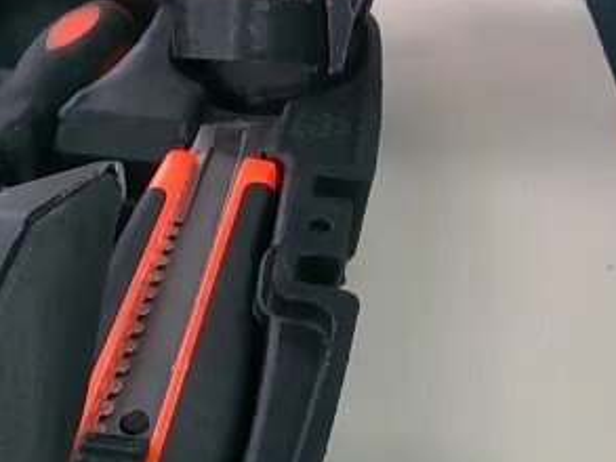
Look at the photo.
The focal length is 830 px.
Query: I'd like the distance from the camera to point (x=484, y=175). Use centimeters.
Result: 23.6
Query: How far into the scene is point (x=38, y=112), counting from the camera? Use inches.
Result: 8.2
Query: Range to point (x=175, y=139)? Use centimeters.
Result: 20.8
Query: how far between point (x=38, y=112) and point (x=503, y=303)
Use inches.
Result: 4.8
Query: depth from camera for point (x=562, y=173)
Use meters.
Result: 0.240
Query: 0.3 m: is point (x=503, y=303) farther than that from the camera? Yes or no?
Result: no
